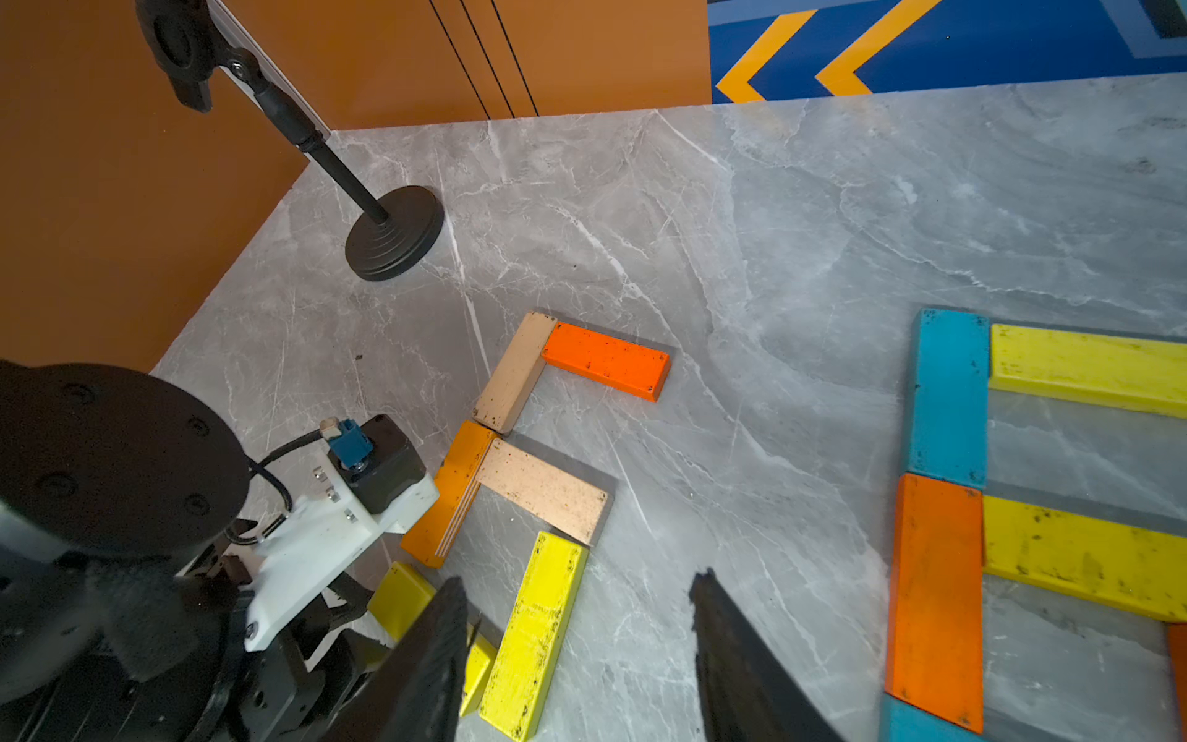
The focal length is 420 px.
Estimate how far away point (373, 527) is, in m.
0.19
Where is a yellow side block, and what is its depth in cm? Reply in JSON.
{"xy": [1057, 539], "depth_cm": 17.5}
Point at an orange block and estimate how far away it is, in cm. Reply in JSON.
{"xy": [933, 637], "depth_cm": 17.4}
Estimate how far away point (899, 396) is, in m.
0.23
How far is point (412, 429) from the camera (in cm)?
32.9
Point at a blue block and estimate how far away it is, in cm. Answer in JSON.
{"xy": [946, 423], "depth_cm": 20.5}
